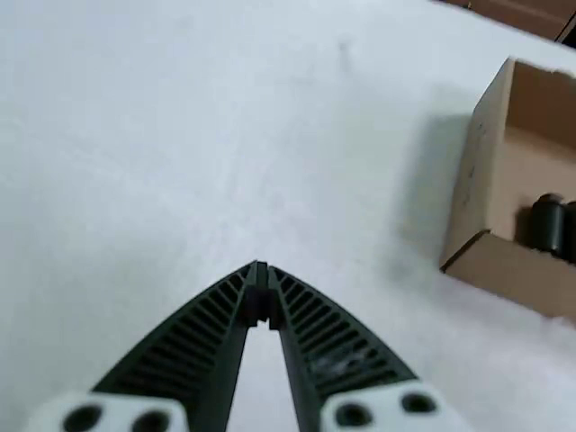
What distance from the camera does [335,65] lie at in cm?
35.2

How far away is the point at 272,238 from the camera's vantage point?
24.3 centimetres

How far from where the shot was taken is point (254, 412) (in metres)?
0.19

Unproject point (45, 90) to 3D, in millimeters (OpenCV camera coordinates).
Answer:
(-168, -87, 282)

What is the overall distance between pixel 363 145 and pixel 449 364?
156 millimetres

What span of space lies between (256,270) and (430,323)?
142 mm

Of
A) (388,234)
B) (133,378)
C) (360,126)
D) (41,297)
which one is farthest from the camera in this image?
(360,126)

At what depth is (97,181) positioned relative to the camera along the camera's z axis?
0.25m

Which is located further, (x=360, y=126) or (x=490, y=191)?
(x=360, y=126)

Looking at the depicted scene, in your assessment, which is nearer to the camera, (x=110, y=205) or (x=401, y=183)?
(x=110, y=205)

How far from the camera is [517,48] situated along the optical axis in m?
0.41

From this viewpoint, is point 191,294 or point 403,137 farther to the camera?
point 403,137

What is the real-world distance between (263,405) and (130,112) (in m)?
0.21

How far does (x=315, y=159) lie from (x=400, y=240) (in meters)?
0.08

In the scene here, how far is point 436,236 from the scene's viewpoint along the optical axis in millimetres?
262

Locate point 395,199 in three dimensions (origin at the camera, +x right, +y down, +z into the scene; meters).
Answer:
(0.072, -0.011, 0.274)

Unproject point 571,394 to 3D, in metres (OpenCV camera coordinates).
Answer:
(0.154, 0.097, 0.219)

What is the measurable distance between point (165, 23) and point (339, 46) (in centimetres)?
15.4

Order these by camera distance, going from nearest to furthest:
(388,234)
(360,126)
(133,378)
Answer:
(133,378)
(388,234)
(360,126)

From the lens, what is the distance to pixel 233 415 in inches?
7.53

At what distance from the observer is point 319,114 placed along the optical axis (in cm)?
30.7

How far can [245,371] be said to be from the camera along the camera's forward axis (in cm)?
20.2
